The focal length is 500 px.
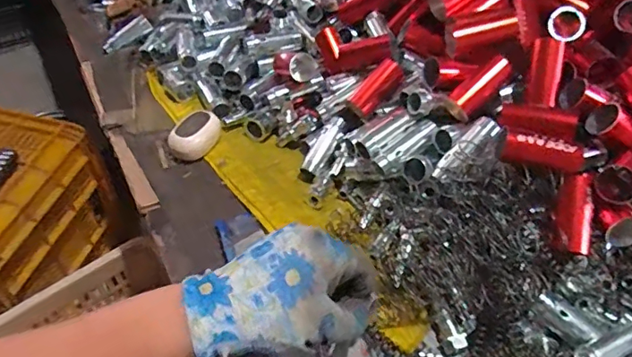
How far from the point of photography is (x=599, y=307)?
395mm

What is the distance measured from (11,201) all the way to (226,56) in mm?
475

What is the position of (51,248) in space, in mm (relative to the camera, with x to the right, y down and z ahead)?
(-483, 127, 912)

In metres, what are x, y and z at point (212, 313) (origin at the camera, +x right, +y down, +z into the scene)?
(-0.060, 0.079, 0.292)

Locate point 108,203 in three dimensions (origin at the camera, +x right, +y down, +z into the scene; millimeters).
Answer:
(-491, 58, 1185)

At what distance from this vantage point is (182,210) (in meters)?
0.497

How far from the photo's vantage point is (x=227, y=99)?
61.0cm

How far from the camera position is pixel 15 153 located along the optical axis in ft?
2.822

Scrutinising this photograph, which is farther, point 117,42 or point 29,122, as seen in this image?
point 29,122

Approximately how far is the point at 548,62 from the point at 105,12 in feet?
2.030

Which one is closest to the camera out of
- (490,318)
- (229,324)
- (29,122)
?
(229,324)

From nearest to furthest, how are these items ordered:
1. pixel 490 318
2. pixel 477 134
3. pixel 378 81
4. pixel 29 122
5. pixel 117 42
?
pixel 490 318 < pixel 477 134 < pixel 378 81 < pixel 117 42 < pixel 29 122

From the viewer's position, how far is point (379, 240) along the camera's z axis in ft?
1.509

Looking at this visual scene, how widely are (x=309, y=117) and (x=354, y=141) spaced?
8.2 centimetres

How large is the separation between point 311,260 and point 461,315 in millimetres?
168

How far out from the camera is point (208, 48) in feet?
2.187

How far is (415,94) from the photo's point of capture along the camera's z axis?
0.474 meters

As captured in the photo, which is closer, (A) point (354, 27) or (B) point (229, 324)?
(B) point (229, 324)

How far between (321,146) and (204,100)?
7.01 inches

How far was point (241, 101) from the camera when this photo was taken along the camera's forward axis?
58.7 cm

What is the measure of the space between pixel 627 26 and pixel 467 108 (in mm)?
176

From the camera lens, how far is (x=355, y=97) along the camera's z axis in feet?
1.710
